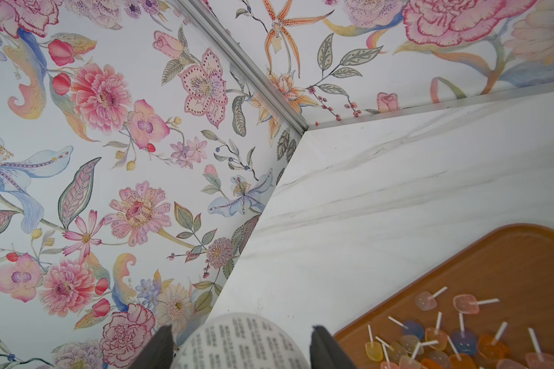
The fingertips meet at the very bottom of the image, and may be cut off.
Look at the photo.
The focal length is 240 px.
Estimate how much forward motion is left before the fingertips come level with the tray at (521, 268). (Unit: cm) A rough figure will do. 15 centimetres in the pointing direction.
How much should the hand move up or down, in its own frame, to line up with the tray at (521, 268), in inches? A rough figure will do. Move 4 inches down.
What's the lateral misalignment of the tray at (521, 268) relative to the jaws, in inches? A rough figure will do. Roughly 12 inches right for the tray at (521, 268).
